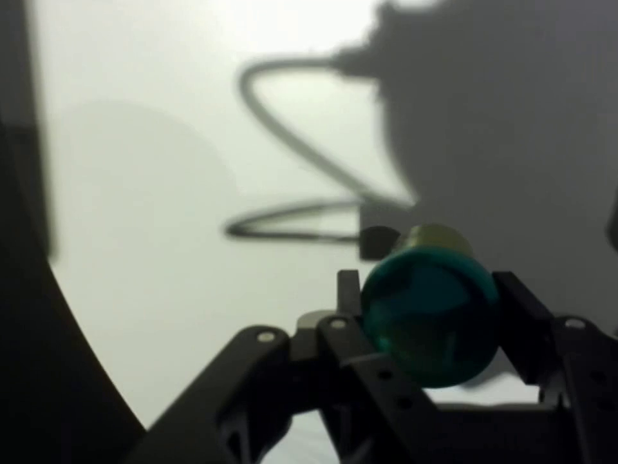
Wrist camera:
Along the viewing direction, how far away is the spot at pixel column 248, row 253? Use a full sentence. The camera is separated from the spot at pixel column 248, row 253 by 278 millimetres.
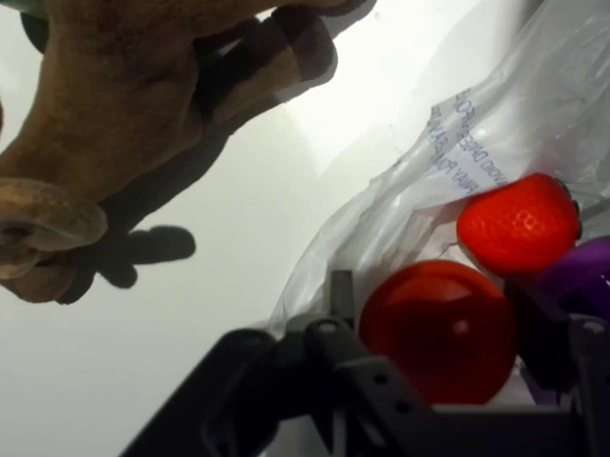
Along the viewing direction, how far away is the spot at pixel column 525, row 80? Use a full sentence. The camera is separated from the spot at pixel column 525, row 80 by 173 millimetres.
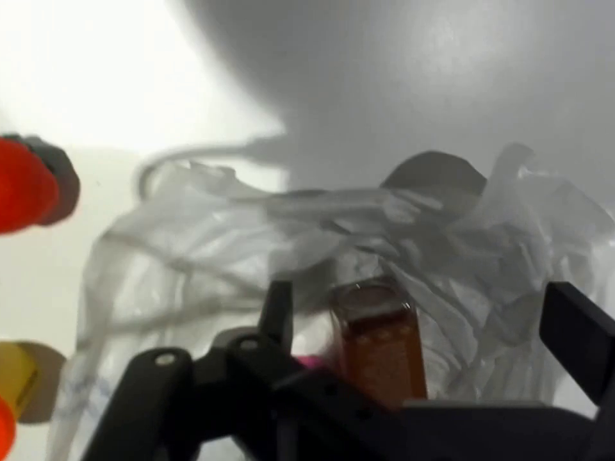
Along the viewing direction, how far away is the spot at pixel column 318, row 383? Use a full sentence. The camera is separated from the spot at pixel column 318, row 383 by 93 millimetres.
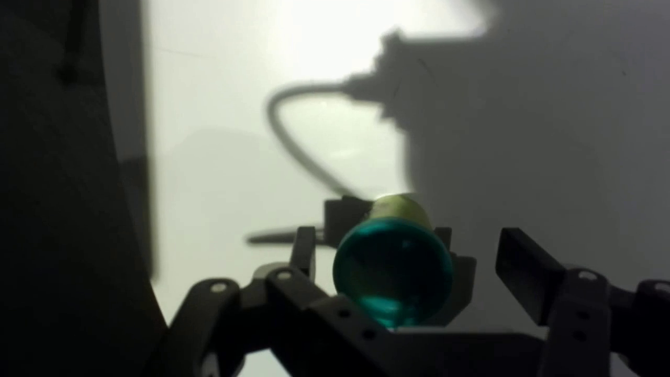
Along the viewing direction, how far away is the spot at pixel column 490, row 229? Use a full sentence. The camera is separated from the spot at pixel column 490, row 229 by 209 millimetres.
